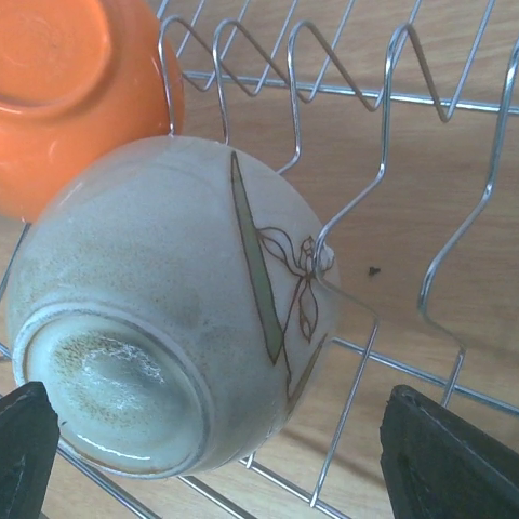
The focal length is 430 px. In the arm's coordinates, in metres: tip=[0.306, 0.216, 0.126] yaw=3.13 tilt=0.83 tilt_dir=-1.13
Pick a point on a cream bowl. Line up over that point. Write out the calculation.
Cream bowl: pixel (165, 314)
Going straight down, the gripper lands at: (242, 403)
Offset right in the image ≈ -0.012 m
Offset up in the image ≈ 0.021 m
Image right, in the arm's axes = (cos(yaw), sin(yaw)) = (cos(3.13), sin(3.13)) = (-1.000, 0.012)
Image up, in the arm's axes = (-sin(yaw), cos(yaw)) = (-0.012, -1.000)
Move = offset right × image right + offset up × image up = -0.012 × (-1.000, 0.012) + 0.021 × (-0.012, -1.000) = (0.012, -0.021) m
Goal = tip + move = (0.306, 0.216) + (0.012, -0.021) = (0.318, 0.195) m
Distance to move = √(0.012² + (-0.021)²) = 0.024 m
Lined up before moving (within 0.02 m)? 0.024 ≥ 0.02, so no
